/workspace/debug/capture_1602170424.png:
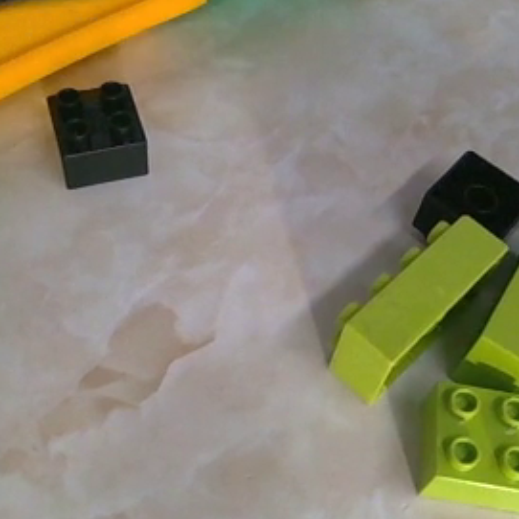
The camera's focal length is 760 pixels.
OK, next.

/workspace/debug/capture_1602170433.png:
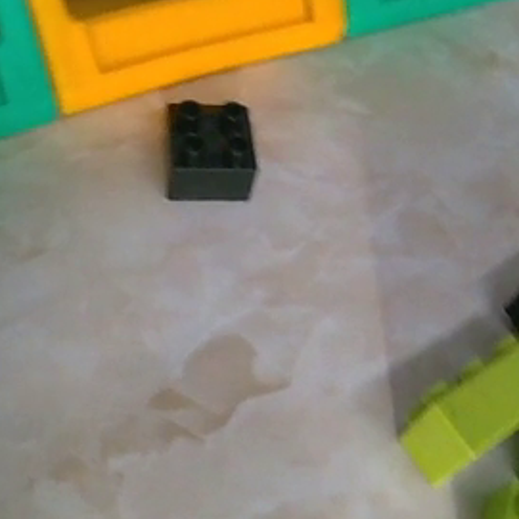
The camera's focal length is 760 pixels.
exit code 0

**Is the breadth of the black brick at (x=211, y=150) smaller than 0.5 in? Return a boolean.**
false

